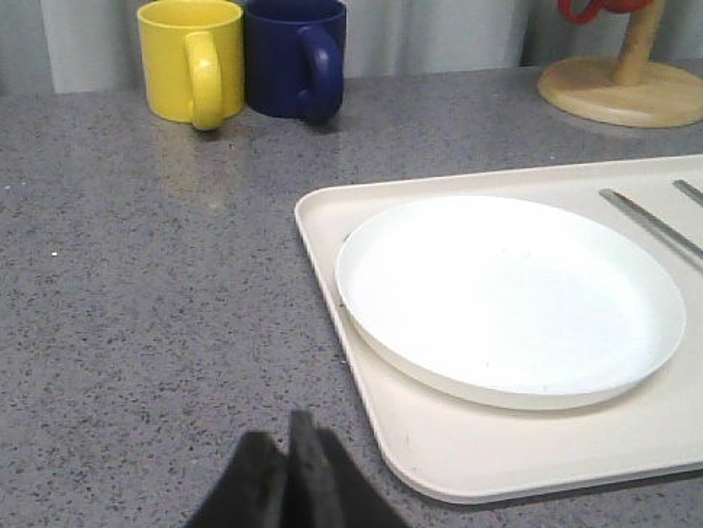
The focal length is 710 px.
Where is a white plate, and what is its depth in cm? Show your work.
Pixel: (510, 303)
Edge pixels: (336, 268), (682, 337)
Span in pixels = sqrt((682 - 336)^2 + (337 - 268)^2) = 353 px
Physical span: about 18.2 cm
Depth = focal length * physical span / span in pixels = 710 * 18.2 / 353 = 36.6 cm
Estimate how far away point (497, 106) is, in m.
0.640
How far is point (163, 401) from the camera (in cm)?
34.9
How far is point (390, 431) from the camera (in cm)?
33.1
